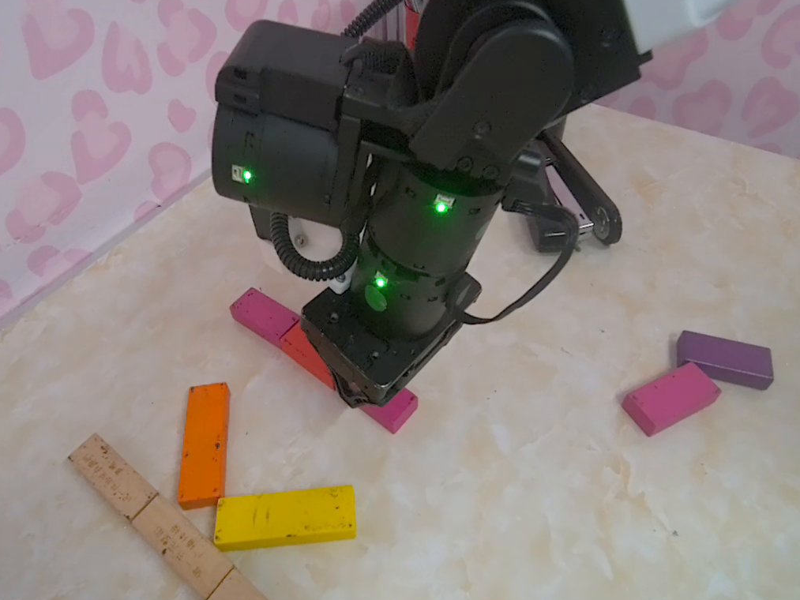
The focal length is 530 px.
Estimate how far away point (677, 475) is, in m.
0.355
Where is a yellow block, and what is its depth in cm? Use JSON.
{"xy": [302, 517], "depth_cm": 34.2}
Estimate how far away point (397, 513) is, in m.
0.354
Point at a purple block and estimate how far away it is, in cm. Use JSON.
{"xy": [734, 362], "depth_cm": 38.6}
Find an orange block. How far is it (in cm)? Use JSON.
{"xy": [202, 470], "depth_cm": 36.8}
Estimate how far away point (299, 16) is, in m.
0.662
